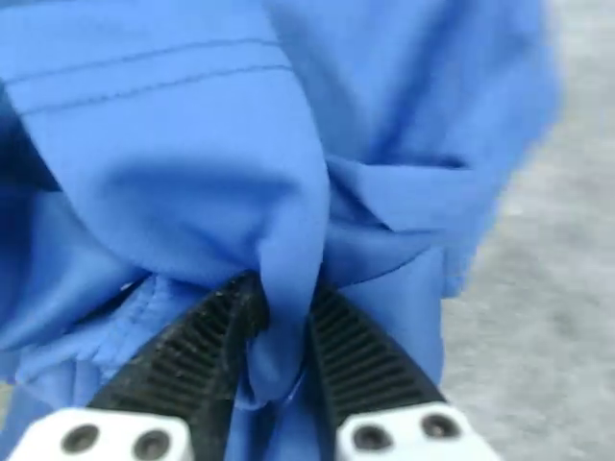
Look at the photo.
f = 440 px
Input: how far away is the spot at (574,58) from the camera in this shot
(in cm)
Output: I'd say 11.4 cm.
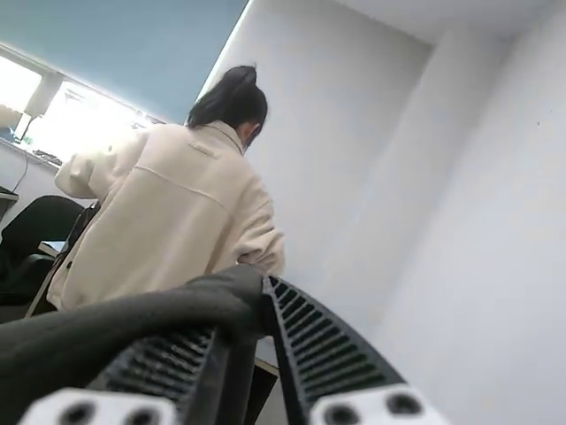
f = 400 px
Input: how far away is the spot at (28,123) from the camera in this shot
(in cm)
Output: I'd say 164.6 cm.
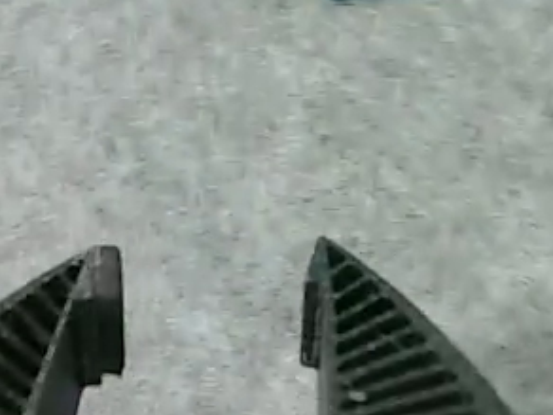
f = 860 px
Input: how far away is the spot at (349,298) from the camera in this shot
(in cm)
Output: I'd say 12.4 cm.
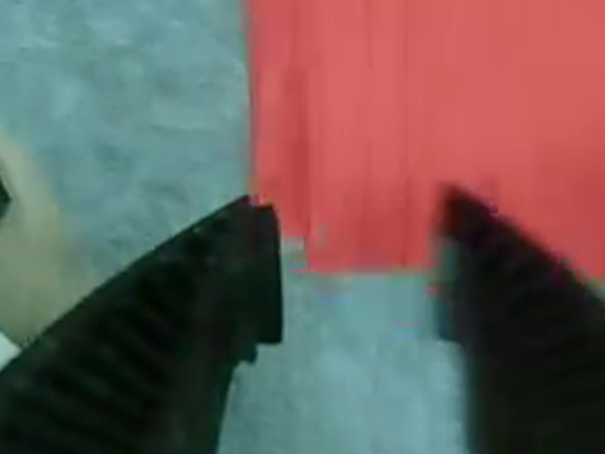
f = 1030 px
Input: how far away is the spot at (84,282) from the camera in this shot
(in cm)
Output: I'd say 20.4 cm.
